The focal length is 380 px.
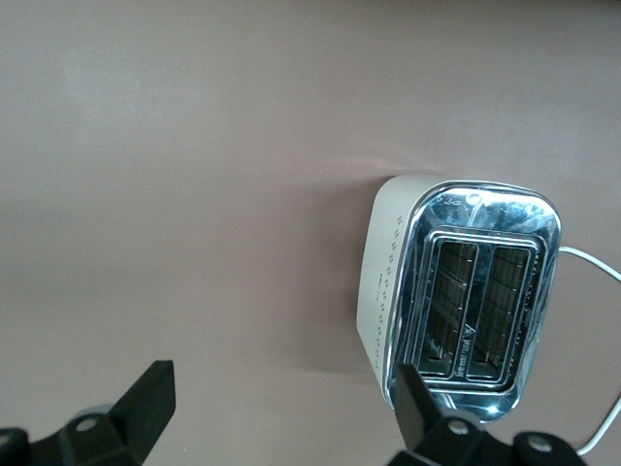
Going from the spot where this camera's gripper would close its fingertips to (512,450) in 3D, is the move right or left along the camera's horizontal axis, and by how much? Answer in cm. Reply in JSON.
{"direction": "right", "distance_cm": 6.4}

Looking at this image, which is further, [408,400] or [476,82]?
[476,82]

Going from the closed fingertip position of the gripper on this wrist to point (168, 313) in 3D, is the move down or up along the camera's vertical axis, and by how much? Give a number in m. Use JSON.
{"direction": "down", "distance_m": 0.051}

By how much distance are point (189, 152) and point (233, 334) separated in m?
0.259

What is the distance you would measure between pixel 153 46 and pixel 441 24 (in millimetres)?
359

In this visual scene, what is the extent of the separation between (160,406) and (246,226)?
38.2 cm

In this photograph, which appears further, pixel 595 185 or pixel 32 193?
pixel 595 185

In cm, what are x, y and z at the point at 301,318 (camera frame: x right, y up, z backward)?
(-1.7, -12.2, -54.1)

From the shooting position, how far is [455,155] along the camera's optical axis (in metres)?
0.507

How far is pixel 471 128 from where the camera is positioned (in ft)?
1.642

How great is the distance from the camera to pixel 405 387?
13.1 centimetres

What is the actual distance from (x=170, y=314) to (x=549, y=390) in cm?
59.6

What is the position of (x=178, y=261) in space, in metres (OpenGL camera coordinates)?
(-0.185, -0.037, -0.513)

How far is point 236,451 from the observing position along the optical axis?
1.904 ft

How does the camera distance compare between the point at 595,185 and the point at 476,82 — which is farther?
the point at 595,185

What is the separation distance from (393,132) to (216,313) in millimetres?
347

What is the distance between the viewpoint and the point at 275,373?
557mm

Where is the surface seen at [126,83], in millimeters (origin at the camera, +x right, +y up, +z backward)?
(-232, 188, -463)

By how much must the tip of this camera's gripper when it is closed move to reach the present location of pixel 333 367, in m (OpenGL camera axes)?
(0.041, -0.139, -0.397)

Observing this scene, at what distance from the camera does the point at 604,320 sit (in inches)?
22.46

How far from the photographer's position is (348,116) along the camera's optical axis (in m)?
0.487

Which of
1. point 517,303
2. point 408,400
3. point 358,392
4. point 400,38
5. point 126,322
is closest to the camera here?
point 408,400

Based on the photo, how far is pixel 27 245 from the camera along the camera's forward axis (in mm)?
495

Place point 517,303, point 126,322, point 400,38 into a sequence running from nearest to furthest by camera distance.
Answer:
1. point 517,303
2. point 400,38
3. point 126,322

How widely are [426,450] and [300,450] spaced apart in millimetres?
572

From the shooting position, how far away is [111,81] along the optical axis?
46.1 centimetres

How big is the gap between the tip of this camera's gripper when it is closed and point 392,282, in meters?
0.225
